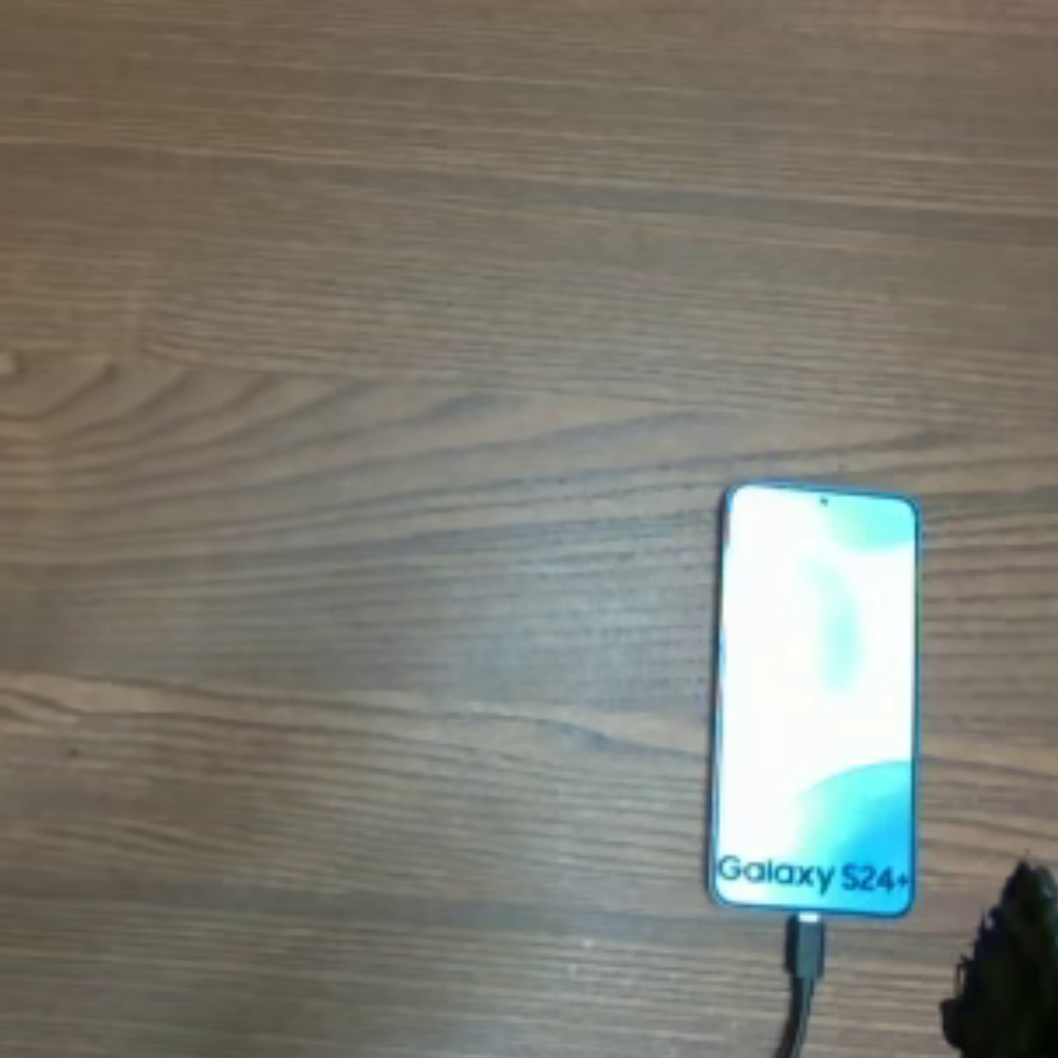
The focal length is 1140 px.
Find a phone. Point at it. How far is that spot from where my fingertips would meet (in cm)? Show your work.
Where the fingertips would meet: pixel (439, 958), depth ~ 9.5 cm
Phone: pixel (815, 717), depth ~ 42.2 cm
Forward = object depth - fingertip depth = 42.2 - 9.5 = 32.7 cm
Right of the fingertips ~ 13.7 cm
Down from the fingertips ~ 2.6 cm
Distance = sqrt(forward**2 + right**2 + down**2) = sqrt(32.7**2 + 13.7**2 + 2.6**2) = 35.5 cm
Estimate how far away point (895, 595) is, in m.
0.43
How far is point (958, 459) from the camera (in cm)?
44.9
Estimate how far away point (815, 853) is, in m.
0.41
